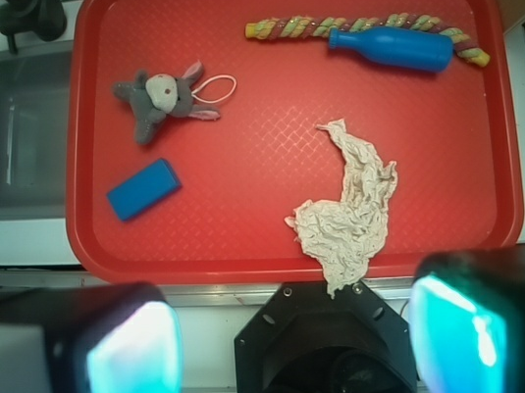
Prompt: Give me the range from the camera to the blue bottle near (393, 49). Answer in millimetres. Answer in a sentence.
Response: Along the camera's viewing axis, the blue bottle near (393, 49) is 277 mm out.

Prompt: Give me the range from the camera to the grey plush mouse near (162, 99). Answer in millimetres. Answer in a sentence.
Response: Along the camera's viewing axis, the grey plush mouse near (162, 99) is 266 mm out.

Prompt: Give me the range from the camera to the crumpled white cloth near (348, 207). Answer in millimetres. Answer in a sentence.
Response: Along the camera's viewing axis, the crumpled white cloth near (348, 207) is 279 mm out.

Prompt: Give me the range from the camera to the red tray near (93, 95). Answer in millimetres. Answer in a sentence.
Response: Along the camera's viewing axis, the red tray near (93, 95) is 289 mm out.

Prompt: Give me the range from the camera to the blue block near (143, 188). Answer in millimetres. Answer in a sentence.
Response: Along the camera's viewing axis, the blue block near (143, 188) is 277 mm out.

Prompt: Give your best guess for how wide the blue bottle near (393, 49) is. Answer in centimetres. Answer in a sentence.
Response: A grasp on the blue bottle near (393, 49) requires a jaw opening of about 3.2 cm.

